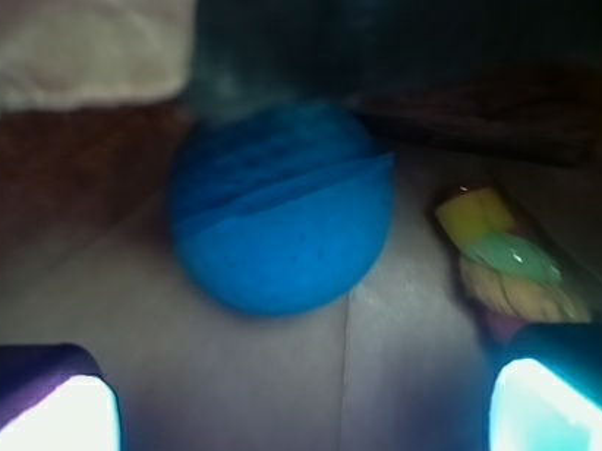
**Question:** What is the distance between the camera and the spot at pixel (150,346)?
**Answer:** The depth is 0.097 m.

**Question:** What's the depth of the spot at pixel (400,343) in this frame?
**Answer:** About 0.098 m.

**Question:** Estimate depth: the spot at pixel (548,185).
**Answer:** Roughly 0.106 m.

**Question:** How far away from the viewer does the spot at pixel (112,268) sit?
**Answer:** Maybe 0.101 m.

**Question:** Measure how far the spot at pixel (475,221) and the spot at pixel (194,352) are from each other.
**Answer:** About 0.062 m apart.

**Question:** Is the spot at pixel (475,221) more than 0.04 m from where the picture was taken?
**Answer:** yes

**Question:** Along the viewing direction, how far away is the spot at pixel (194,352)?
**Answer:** Approximately 0.097 m.

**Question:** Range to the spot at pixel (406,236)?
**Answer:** It's about 0.104 m away.

